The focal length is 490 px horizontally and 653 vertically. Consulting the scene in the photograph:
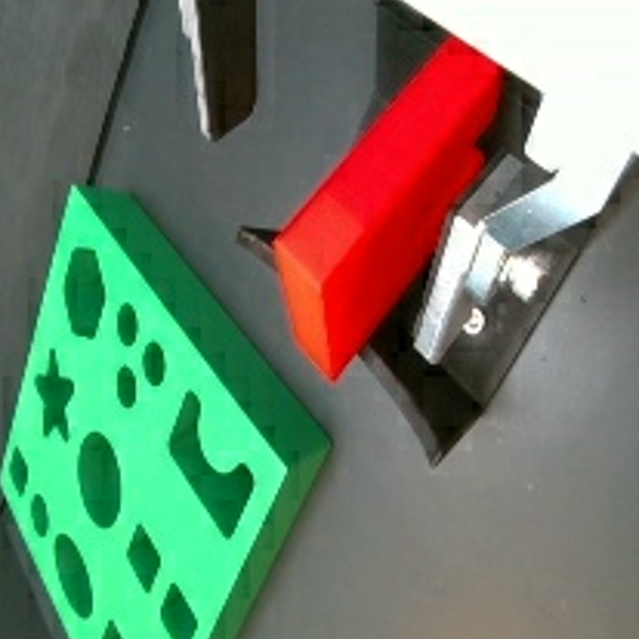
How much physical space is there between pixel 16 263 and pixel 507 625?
428mm

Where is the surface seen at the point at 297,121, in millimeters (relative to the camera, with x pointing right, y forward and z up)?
(-14, 298, 92)

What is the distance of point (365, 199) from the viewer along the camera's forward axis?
16.8 centimetres

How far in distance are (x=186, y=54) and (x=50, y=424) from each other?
9.63 inches

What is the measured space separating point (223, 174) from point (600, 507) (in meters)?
0.26

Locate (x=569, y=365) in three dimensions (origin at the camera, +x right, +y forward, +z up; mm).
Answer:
(115, 230, -16)

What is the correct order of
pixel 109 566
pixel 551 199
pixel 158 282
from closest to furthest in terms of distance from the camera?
pixel 551 199 → pixel 158 282 → pixel 109 566

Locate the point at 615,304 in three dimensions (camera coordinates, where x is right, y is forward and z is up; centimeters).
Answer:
(13.0, 21.9, 0.5)

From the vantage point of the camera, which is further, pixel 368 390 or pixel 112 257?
pixel 112 257

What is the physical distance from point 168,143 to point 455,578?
0.29m

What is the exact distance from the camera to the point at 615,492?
0.731 ft

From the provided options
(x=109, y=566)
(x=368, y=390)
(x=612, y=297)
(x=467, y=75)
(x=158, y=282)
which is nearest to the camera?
(x=467, y=75)

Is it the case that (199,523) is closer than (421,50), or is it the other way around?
(421,50)

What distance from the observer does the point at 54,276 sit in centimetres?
35.9

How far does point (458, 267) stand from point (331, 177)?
70 millimetres

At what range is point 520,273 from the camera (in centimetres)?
23.2

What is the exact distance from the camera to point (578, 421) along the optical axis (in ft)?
0.75

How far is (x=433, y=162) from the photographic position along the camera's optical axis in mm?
177

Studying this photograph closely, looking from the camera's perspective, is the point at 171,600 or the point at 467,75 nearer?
the point at 467,75

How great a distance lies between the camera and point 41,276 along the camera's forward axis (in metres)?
0.42

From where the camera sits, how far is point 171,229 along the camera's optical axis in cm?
35.9

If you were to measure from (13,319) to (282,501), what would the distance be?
319 millimetres

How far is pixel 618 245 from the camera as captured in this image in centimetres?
21.8
